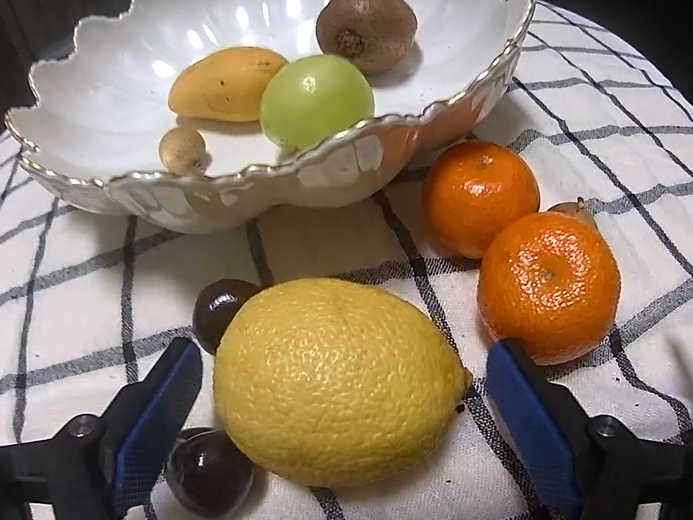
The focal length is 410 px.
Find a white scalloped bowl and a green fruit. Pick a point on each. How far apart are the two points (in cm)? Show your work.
White scalloped bowl: pixel (107, 90), depth: about 22.8 cm
Green fruit: pixel (316, 105), depth: about 15.2 cm
Offset in the image plane: about 15.3 cm
Depth offset = 22.8 - 15.2 = 7.6 cm
Straight-line distance = sqrt(offset in the image plane^2 + depth offset^2) = sqrt(15.3^2 + 7.6^2) = 17.1 cm
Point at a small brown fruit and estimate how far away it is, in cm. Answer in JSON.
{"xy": [181, 148], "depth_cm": 18.5}
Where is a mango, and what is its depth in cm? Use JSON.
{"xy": [225, 84], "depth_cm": 19.0}
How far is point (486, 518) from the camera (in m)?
0.093
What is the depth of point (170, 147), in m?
0.184
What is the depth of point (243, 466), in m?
0.096
